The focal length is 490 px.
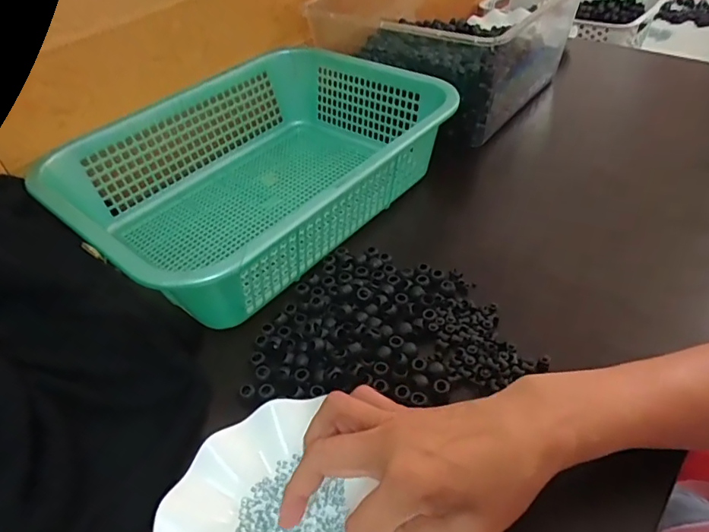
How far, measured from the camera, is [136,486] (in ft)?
1.10

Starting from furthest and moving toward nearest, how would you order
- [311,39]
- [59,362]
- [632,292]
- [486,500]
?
[311,39], [632,292], [59,362], [486,500]

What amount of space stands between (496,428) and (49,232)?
1.211ft

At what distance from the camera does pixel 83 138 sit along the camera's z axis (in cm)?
50.6

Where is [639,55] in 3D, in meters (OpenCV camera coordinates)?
(0.443, -0.327, 0.758)

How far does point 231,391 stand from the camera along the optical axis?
390 mm

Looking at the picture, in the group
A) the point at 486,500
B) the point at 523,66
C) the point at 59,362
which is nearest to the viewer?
the point at 486,500

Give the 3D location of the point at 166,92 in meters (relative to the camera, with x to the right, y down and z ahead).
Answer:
(-0.220, -0.203, 0.570)

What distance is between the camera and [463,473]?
24.2 centimetres

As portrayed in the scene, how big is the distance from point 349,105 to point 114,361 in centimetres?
42.0

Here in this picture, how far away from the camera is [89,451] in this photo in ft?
1.08

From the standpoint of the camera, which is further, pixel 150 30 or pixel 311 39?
pixel 311 39

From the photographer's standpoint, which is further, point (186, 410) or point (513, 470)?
point (186, 410)

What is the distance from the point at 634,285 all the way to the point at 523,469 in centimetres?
28.7

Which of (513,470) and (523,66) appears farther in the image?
(523,66)

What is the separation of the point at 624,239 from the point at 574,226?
0.05 metres

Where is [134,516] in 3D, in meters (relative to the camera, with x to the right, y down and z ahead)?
(-0.148, 0.169, 0.329)

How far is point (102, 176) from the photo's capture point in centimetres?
53.5

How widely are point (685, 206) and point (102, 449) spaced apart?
1.991 ft

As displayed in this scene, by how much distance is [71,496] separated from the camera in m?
0.31

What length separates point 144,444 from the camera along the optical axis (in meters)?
0.35

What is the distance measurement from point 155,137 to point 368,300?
0.33 meters

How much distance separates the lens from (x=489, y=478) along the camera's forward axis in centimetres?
24.4
